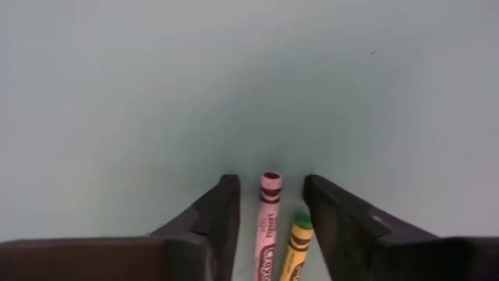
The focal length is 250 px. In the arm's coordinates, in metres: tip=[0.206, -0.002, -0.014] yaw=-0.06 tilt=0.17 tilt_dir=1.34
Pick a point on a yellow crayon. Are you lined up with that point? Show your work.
Yellow crayon: pixel (300, 235)
Where the gripper would land: (275, 187)
Error right in the image ≈ 0.010 m
Error up in the image ≈ -0.017 m
Image right, in the arm's axes = (cos(yaw), sin(yaw)) = (cos(-0.06), sin(-0.06)) = (0.998, -0.060)
Image up, in the arm's axes = (-sin(yaw), cos(yaw)) = (0.060, 0.998)
Move = error right * image right + error up * image up = 0.010 * (0.998, -0.060) + (-0.017) * (0.060, 0.998) = (0.009, -0.018) m
Target = tip + move = (0.206, -0.002) + (0.009, -0.018) = (0.215, -0.020) m
Length of the move = sqrt(0.009^2 + (-0.018)^2) = 0.02012 m
Lined up (within 0.02 m)? 0.02012 >= 0.02, so no
